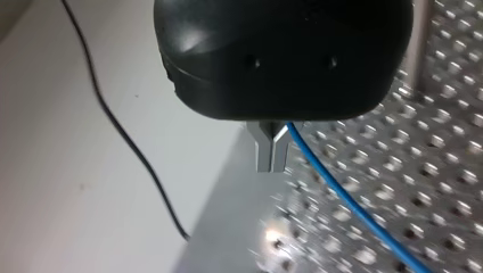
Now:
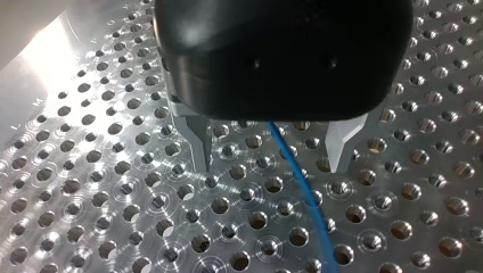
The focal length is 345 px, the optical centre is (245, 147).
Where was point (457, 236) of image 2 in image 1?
out of view
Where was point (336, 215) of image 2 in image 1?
out of view
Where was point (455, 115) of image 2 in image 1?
out of view
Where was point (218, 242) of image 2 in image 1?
out of view
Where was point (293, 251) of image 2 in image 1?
out of view
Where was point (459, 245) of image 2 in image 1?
out of view
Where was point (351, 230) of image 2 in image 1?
out of view
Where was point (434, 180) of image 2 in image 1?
out of view
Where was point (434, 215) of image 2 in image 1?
out of view
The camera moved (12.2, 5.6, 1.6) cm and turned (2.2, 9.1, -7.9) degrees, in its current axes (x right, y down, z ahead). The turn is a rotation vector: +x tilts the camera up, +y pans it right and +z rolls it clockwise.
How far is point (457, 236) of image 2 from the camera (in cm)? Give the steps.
Same point in image 1: out of view, so can't triangulate
Depth ≈ 15.0 cm
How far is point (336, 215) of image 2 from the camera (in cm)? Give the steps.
Same point in image 1: out of view, so can't triangulate
Depth ≈ 16.0 cm
